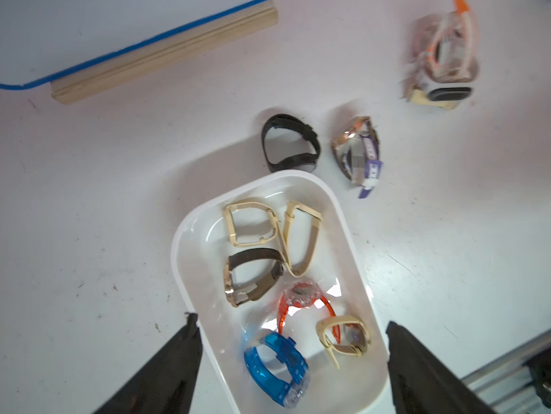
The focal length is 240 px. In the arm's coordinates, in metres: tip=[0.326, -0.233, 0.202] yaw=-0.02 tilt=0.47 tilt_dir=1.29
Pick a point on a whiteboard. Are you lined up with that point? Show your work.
Whiteboard: at (22, 41)
Where the gripper would land: (272, 250)
Error right in the image ≈ -0.188 m
Error up in the image ≈ 0.163 m
Image right, in the arm's axes = (cos(yaw), sin(yaw)) = (cos(-0.02), sin(-0.02)) = (1.000, -0.020)
Image up, in the arm's axes = (-sin(yaw), cos(yaw)) = (0.020, 1.000)
Move = error right × image right + error up × image up = -0.188 × (1.000, -0.020) + 0.163 × (0.020, 1.000) = (-0.185, 0.167) m
New position = tip + move = (0.326, -0.233) + (-0.185, 0.167) = (0.141, -0.066) m
Length of the move = √((-0.185)² + 0.167²) = 0.249 m
Lined up (within 0.02 m)? 0.249 ≥ 0.02, so no
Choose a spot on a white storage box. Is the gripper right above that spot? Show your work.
White storage box: at (343, 390)
Where the gripper would land: (272, 250)
Error right in the image ≈ 0.079 m
Error up in the image ≈ -0.149 m
Image right, in the arm's axes = (cos(yaw), sin(yaw)) = (cos(-0.02), sin(-0.02)) = (1.000, -0.020)
Image up, in the arm's axes = (-sin(yaw), cos(yaw)) = (0.020, 1.000)
Move = error right × image right + error up × image up = 0.079 × (1.000, -0.020) + (-0.149) × (0.020, 1.000) = (0.076, -0.151) m
New position = tip + move = (0.326, -0.233) + (0.076, -0.151) = (0.402, -0.384) m
Length of the move = √(0.076² + (-0.151)²) = 0.169 m
Lined up (within 0.02 m)? 0.169 ≥ 0.02, so no
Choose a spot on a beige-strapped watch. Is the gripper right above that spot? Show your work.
Beige-strapped watch: at (359, 337)
Where the gripper would land: (272, 250)
Error right in the image ≈ 0.103 m
Error up in the image ≈ -0.101 m
Image right, in the arm's axes = (cos(yaw), sin(yaw)) = (cos(-0.02), sin(-0.02)) = (1.000, -0.020)
Image up, in the arm's axes = (-sin(yaw), cos(yaw)) = (0.020, 1.000)
Move = error right × image right + error up × image up = 0.103 × (1.000, -0.020) + (-0.101) × (0.020, 1.000) = (0.101, -0.103) m
New position = tip + move = (0.326, -0.233) + (0.101, -0.103) = (0.427, -0.336) m
Length of the move = √(0.101² + (-0.103)²) = 0.144 m
Lined up (within 0.02 m)? 0.144 ≥ 0.02, so no
